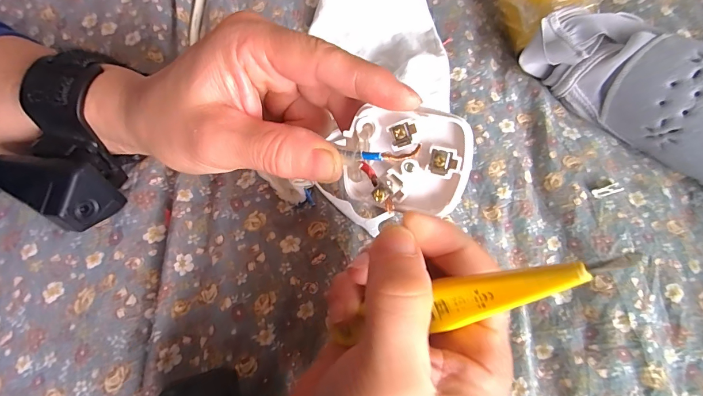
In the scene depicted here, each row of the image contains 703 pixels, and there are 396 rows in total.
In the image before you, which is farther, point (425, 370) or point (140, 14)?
point (140, 14)

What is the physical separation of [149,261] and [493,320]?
0.183 metres

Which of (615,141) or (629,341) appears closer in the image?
(629,341)

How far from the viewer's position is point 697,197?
0.254 m

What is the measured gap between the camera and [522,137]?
0.263 metres

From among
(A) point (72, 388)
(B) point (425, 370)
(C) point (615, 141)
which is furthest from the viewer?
(C) point (615, 141)

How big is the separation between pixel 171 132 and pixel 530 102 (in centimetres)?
24.4

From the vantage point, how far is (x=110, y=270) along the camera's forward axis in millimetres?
204

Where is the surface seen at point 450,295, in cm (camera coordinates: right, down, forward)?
(3.7, 3.7, 13.8)

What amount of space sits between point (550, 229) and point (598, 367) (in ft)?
0.272

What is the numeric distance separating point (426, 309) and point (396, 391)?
0.027 meters

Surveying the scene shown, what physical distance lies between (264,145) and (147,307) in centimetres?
11.8

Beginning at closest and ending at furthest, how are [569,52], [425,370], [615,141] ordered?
[425,370], [569,52], [615,141]

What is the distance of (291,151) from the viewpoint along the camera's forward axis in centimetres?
15.2

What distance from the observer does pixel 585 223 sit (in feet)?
0.765

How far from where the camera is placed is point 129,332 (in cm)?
19.2

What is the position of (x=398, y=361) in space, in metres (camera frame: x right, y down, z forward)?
(0.015, 0.051, 0.114)

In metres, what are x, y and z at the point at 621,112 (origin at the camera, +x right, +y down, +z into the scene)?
(0.185, -0.059, 0.250)

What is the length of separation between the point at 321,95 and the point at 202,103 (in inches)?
2.04

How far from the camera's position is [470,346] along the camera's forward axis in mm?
137

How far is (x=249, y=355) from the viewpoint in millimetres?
193

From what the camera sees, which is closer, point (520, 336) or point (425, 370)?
point (425, 370)

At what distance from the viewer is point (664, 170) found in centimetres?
26.1
